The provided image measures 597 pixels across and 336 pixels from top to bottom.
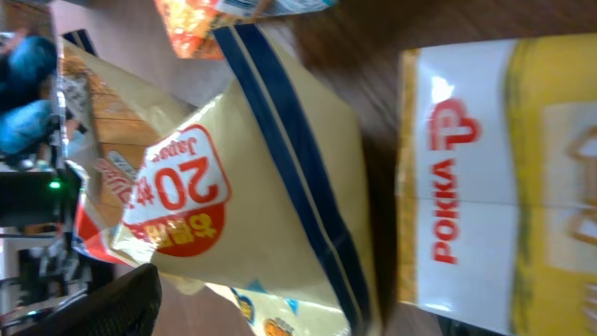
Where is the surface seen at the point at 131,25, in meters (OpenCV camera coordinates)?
(-0.165, -0.140, 0.302)

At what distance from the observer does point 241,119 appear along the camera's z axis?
0.08m

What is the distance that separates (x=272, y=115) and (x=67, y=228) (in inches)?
15.26

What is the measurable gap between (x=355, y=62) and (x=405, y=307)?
93 mm

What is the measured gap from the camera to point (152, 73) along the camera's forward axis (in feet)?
0.87

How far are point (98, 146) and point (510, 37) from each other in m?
0.16

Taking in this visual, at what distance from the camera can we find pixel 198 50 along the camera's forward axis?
12.3 centimetres

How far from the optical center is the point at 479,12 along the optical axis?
9.3 cm

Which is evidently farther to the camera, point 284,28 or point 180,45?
point 284,28

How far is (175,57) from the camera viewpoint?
0.23m

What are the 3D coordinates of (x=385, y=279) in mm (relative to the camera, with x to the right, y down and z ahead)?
(32, 41, 114)

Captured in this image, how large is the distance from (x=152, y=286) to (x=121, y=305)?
0.01 metres

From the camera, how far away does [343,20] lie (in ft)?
0.42

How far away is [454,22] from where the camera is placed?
98 millimetres

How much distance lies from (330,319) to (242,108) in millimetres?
67

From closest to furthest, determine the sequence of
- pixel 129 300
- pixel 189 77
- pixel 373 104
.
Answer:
pixel 129 300
pixel 373 104
pixel 189 77

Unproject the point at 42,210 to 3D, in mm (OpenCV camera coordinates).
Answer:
(-294, 49, 352)

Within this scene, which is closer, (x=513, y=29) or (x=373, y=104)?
(x=513, y=29)

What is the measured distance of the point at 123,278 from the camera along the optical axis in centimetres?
8.0

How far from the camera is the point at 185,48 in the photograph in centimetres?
12.4

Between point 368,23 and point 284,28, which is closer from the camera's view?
point 368,23

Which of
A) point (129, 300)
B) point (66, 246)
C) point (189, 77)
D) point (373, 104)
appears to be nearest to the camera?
point (129, 300)
